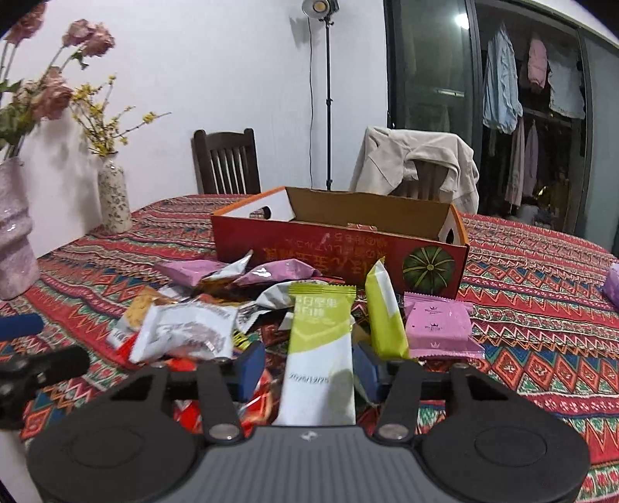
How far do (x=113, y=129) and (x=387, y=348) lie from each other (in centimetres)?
71.7

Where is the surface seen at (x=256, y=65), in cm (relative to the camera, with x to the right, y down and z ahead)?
(-27.0, -106.5, 112.3)

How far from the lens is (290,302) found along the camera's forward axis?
26.1 cm

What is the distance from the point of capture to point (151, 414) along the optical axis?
5.6cm

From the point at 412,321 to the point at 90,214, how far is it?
773mm

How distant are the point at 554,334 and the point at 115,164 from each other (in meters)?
0.83

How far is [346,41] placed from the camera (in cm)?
142.6

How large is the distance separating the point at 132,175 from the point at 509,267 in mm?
944

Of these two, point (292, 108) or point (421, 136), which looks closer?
point (421, 136)

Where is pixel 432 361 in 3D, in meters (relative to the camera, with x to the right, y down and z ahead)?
(0.103, 0.069, 0.221)

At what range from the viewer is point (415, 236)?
494 mm

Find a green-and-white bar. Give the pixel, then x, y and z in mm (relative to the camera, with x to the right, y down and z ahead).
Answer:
[319, 348], at (6, 46, 186)

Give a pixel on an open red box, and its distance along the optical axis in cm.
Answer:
(341, 252), 32.0 cm

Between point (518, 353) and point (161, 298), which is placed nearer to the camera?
point (518, 353)

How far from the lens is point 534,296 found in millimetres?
304

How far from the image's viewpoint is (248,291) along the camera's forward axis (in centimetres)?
29.9

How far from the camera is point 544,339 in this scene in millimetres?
224

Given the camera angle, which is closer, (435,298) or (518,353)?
(518,353)

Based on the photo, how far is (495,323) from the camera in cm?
26.0
